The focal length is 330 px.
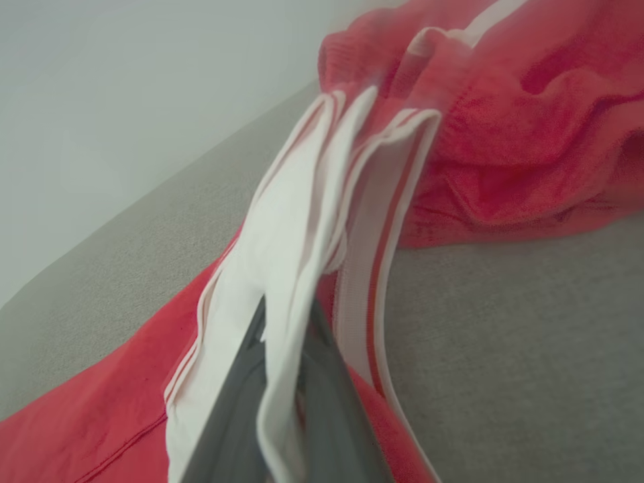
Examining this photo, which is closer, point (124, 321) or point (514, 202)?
point (514, 202)

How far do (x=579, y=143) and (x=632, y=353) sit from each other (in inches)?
2.76

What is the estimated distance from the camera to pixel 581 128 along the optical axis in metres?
0.123

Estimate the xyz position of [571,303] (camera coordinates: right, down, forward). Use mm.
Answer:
(89, 23, 127)

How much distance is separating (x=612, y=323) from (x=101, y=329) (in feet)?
1.096

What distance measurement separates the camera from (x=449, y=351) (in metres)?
0.135

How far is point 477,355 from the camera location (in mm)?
129

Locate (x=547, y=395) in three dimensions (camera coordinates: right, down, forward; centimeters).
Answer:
(7.4, 5.1, 11.3)

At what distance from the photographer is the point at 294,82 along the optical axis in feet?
1.651

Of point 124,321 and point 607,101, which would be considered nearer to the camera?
point 607,101

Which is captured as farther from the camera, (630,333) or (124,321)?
(124,321)

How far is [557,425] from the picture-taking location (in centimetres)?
10.7

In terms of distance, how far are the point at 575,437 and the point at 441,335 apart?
0.168 feet

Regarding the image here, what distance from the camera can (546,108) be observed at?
0.413ft

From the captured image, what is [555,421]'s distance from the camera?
0.353 feet

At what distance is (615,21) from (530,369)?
5.35 inches

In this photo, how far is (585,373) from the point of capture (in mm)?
112

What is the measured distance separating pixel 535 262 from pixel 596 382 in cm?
4.8

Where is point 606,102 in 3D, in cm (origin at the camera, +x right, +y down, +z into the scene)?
(9.7, -4.7, 12.4)

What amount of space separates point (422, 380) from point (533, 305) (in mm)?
50

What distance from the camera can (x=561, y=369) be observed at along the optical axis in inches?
4.55
